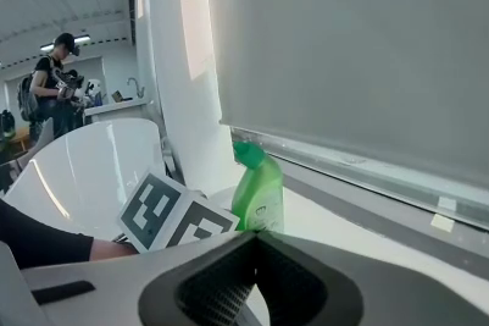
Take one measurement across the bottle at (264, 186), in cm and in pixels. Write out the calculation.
True size ≈ 6.3 cm
Opposite edges: (238, 186), (282, 186)
Apparent size = 282 − 238 = 44 px
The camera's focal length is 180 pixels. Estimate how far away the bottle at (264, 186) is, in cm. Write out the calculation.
Distance from the camera = focal length × true size ÷ apparent size = 180 × 6.3 ÷ 44 = 25.8 cm
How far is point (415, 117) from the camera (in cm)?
15.8
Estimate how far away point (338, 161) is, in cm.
49.0
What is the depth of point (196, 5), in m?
0.499
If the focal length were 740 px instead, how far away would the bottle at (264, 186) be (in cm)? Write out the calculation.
Distance from the camera = focal length × true size ÷ apparent size = 740 × 6.3 ÷ 44 = 106.0 cm
